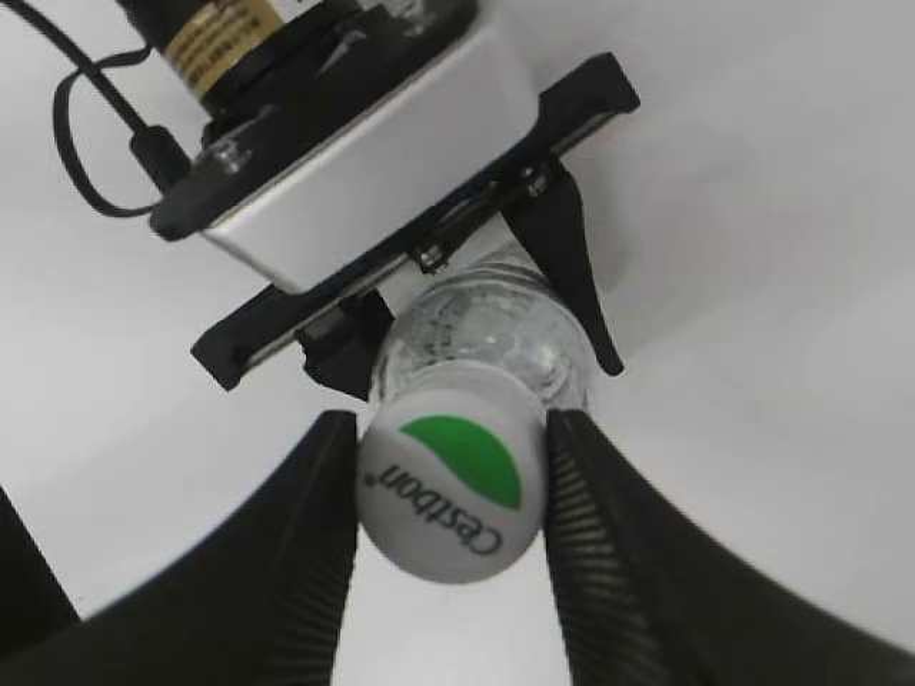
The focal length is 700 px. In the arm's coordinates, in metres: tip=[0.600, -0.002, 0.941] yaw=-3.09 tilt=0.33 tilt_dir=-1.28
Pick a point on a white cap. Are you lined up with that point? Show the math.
White cap: pixel (451, 493)
Going straight down, the gripper lands at: (454, 464)
Offset right in the image: about 0.000 m
Offset up in the image: about -0.002 m
Image right, in the arm's axes = (cos(yaw), sin(yaw)) = (cos(-3.09), sin(-3.09)) = (-0.999, -0.052)
Image up, in the arm's axes = (-sin(yaw), cos(yaw)) = (0.052, -0.999)
Move = offset right * image right + offset up * image up = 0.000 * (-0.999, -0.052) + (-0.002) * (0.052, -0.999) = (0.000, 0.002) m
Goal = tip + move = (0.600, -0.002) + (0.000, 0.002) = (0.600, 0.000) m
Distance to move = sqrt(0.000^2 + 0.002^2) = 0.002 m
Lined up (within 0.02 m)? 0.002 < 0.02, so yes
